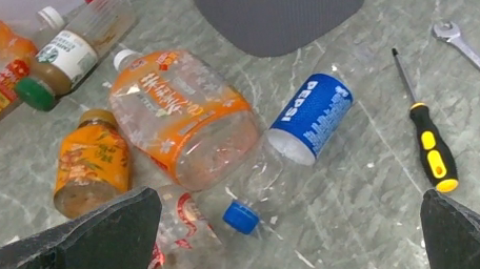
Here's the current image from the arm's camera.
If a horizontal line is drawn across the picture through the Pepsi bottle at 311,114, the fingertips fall below it.
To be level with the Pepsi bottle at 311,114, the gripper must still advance 21.7 cm.
